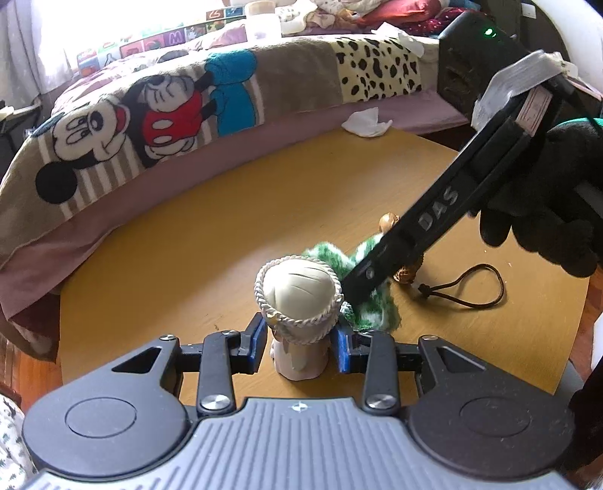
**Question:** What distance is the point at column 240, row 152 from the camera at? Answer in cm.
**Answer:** 42.8 centimeters.

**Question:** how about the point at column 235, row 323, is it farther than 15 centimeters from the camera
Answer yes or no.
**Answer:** yes

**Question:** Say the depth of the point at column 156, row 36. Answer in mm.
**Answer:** About 1386 millimeters from the camera.

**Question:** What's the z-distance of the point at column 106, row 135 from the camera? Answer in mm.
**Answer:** 281 millimeters, roughly.

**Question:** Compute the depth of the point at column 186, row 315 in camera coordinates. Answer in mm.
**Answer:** 236 millimeters, roughly.

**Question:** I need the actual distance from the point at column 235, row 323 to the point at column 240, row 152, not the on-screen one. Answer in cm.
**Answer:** Close to 30.2 centimeters.

